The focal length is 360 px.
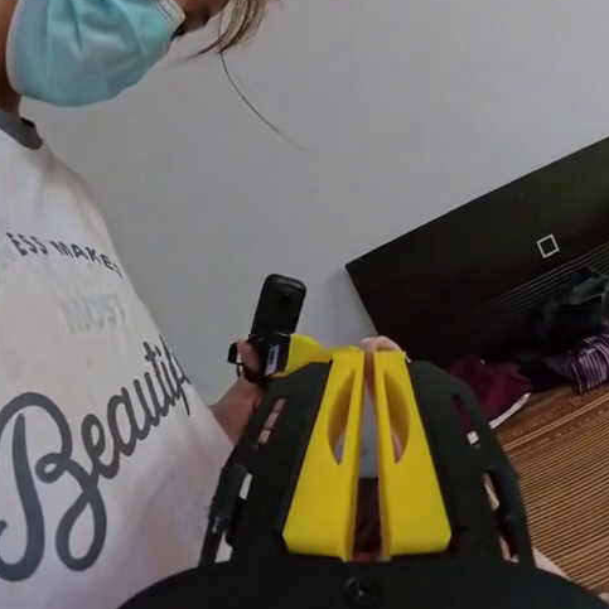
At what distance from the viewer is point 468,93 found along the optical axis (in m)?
0.906

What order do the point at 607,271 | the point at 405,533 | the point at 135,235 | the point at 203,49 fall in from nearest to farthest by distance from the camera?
the point at 405,533
the point at 607,271
the point at 203,49
the point at 135,235

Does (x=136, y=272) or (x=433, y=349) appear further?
(x=136, y=272)

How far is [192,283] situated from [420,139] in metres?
0.963

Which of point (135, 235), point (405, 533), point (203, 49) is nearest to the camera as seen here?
point (405, 533)

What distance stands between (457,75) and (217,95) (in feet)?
2.663

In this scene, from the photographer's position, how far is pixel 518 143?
89.6cm

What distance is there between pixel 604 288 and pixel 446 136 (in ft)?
2.095

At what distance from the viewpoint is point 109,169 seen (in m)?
1.337

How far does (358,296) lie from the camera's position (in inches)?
46.09

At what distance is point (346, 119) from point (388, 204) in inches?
12.22

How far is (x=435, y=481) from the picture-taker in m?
0.065

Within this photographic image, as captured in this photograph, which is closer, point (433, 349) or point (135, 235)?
point (433, 349)

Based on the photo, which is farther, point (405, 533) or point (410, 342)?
point (410, 342)

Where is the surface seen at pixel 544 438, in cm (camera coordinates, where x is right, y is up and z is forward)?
(50.2, -28.9, 61.0)

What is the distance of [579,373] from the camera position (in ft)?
2.147

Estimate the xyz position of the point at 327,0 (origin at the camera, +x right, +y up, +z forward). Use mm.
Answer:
(34, 1017, 941)

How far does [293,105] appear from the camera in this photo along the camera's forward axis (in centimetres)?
107.4

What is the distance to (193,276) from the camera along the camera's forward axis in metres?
1.343

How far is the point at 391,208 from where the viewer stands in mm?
1068

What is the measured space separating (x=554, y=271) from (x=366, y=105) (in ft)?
2.582

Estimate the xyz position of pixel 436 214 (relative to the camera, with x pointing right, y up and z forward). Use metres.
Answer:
(0.405, 0.281, 1.029)

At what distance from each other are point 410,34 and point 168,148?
0.938 meters
